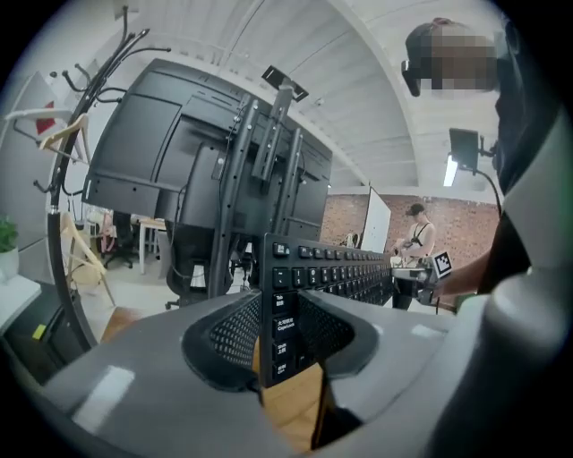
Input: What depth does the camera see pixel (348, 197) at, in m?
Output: About 4.04 m.
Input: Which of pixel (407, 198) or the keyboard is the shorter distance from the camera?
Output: The keyboard.
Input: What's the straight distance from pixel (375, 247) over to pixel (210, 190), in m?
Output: About 2.08 m.
